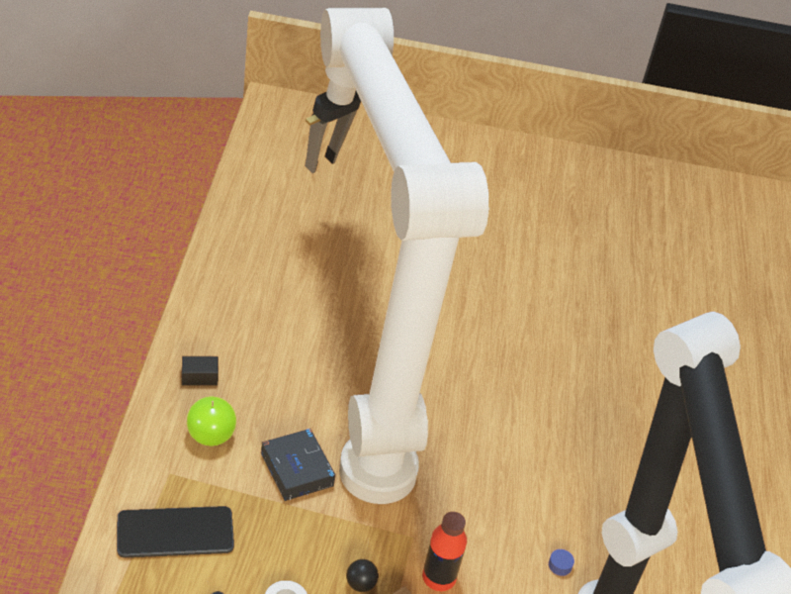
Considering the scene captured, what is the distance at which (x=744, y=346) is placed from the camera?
2188 millimetres

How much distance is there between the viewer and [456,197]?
1.48 metres

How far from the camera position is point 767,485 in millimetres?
1978

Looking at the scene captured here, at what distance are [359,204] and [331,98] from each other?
0.32 m

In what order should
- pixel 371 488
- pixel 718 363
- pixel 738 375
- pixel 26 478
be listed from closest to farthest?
pixel 718 363 < pixel 371 488 < pixel 738 375 < pixel 26 478

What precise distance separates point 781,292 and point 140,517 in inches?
46.10

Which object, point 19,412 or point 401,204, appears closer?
point 401,204

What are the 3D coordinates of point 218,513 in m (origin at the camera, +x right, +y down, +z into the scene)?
(-0.240, 0.292, 1.802)

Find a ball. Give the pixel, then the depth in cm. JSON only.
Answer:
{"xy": [362, 575], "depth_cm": 172.4}

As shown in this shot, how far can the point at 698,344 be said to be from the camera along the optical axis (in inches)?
55.40

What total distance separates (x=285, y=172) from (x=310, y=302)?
0.33 m

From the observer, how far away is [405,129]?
160.9cm

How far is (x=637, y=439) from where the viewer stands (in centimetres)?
201.0

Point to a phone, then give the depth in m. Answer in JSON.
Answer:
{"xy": [174, 532], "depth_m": 1.771}

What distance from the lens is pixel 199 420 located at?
185.4 centimetres

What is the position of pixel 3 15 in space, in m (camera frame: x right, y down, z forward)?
(-1.093, -0.784, 3.712)

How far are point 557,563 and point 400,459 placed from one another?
0.26 meters

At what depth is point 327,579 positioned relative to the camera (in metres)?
1.76

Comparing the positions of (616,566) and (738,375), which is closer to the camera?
(616,566)
